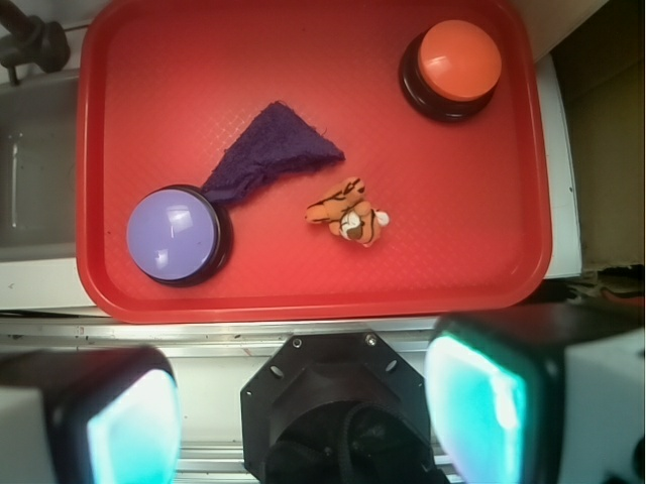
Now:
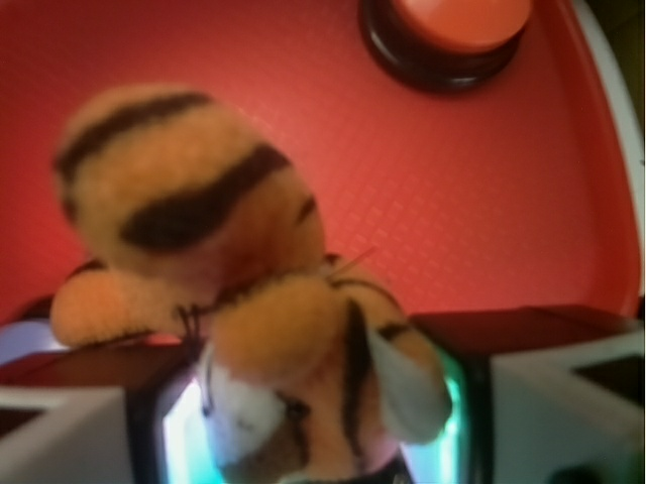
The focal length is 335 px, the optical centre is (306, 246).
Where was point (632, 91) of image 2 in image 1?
[572, 140]
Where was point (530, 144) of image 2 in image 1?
[491, 162]
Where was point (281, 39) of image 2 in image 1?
[351, 72]
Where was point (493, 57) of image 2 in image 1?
[474, 105]
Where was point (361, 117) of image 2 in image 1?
[390, 127]
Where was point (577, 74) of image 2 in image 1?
[530, 123]
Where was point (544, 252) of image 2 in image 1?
[490, 230]
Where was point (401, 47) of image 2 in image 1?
[420, 90]
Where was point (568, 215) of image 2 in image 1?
[510, 210]
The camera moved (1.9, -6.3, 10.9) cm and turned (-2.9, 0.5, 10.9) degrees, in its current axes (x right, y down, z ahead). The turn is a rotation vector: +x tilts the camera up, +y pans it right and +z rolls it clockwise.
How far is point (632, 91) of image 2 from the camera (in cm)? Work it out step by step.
Match in image 1: (572, 140)
Lens distortion: too large to triangulate
Depth ≈ 17.9 cm
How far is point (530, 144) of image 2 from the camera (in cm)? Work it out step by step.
Match in image 1: (491, 162)
Lens distortion: too large to triangulate
Depth ≈ 17.8 cm
